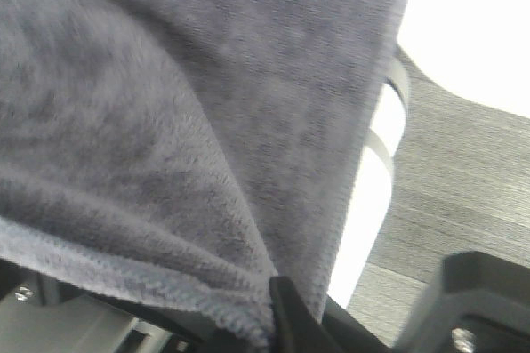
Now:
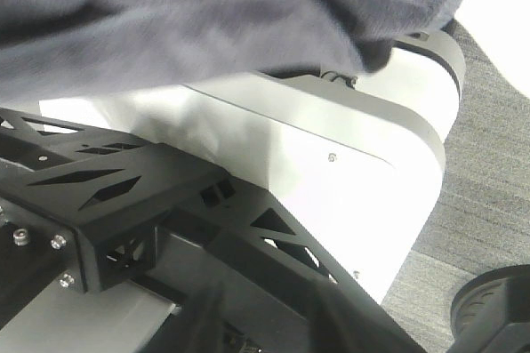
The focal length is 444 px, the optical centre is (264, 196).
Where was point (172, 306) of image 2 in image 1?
[135, 320]
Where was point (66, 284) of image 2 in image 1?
[24, 297]
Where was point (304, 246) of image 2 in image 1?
hidden
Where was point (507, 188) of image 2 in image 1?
[458, 201]
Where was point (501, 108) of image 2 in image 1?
[447, 125]
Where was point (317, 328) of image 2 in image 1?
on the gripper
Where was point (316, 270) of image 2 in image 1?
hidden
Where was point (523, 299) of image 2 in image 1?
[457, 271]
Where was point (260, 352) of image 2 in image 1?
out of view
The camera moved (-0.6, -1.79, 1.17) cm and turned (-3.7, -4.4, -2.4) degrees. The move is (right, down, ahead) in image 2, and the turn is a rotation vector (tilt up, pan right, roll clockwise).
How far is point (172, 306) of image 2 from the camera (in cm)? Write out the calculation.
Same point in image 1: (135, 320)
Lens distortion: small
Corrected for the turn = (135, 320) rotated by (3.7, 4.4, 2.4) degrees = (169, 283)
Disparity in y = 283 - 306 = -23 px
Pixels from centre = 283 - 196 = 87 px
Depth = (focal length * move down - pixels from centre * move ahead) / disparity = (444 * (-1.79) - 87 * 1.17) / (-23) = (-794.76 - 101.79) / (-23) = -896.55 / (-23) = 39.0 cm
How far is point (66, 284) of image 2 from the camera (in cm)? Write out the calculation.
Same point in image 1: (24, 297)
Lens distortion: small
Corrected for the turn = (24, 297) rotated by (3.7, 4.4, 2.4) degrees = (66, 255)
Disparity in y = 255 - 284 = -29 px
Pixels from centre = 255 - 196 = 59 px
Depth = (focal length * move down - pixels from centre * move ahead) / disparity = (444 * (-1.79) - 59 * 1.17) / (-29) = (-794.76 - 69.03) / (-29) = -863.79 / (-29) = 29.8 cm
